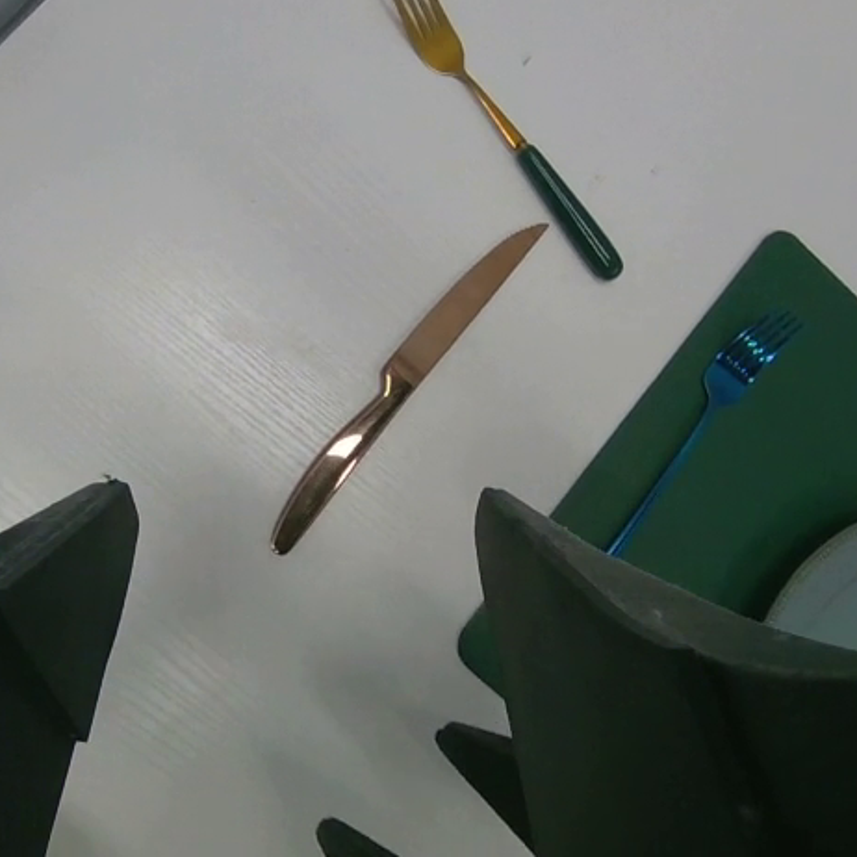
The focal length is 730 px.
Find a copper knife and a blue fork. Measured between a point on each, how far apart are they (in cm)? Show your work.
Copper knife: at (462, 301), depth ≈ 36.8 cm
Blue fork: at (752, 351), depth ≈ 38.3 cm
Difference in the image plane ≈ 15.9 cm
Depth difference = 38.3 − 36.8 = 1.5 cm
Distance = √(difference in the image plane² + depth difference²) = √(15.9² + 1.5²) = 16.0 cm
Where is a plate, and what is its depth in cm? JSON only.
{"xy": [846, 598], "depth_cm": 38.1}
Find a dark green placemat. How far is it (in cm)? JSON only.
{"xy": [805, 459], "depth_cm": 39.4}
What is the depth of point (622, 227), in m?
0.385
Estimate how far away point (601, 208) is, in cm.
38.4
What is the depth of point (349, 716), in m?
0.351
